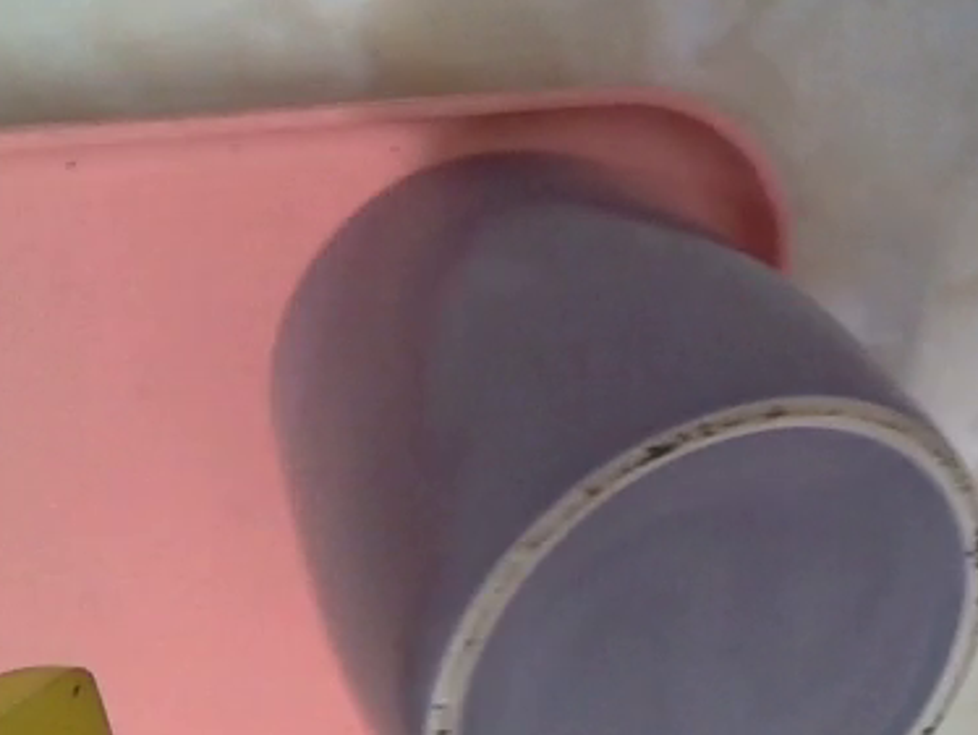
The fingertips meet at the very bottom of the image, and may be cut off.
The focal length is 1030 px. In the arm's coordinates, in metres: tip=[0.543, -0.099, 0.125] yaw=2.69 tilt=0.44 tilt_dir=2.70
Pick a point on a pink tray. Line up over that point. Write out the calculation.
Pink tray: at (40, 309)
Spot straight below the gripper: (560, 627)
Offset right in the image ≈ -0.049 m
Offset up in the image ≈ 0.010 m
Image right, in the arm's axes = (cos(yaw), sin(yaw)) = (cos(2.69), sin(2.69)) = (-0.900, 0.436)
Image up, in the arm's axes = (-sin(yaw), cos(yaw)) = (-0.436, -0.900)
Move = offset right × image right + offset up × image up = -0.049 × (-0.900, 0.436) + 0.010 × (-0.436, -0.900) = (0.040, -0.030) m
Target = tip + move = (0.543, -0.099) + (0.040, -0.030) = (0.583, -0.129) m
Distance to move = √(0.040² + (-0.030)²) = 0.050 m
Lined up to begin with (within 0.02 m)? 0.050 ≥ 0.02, so no
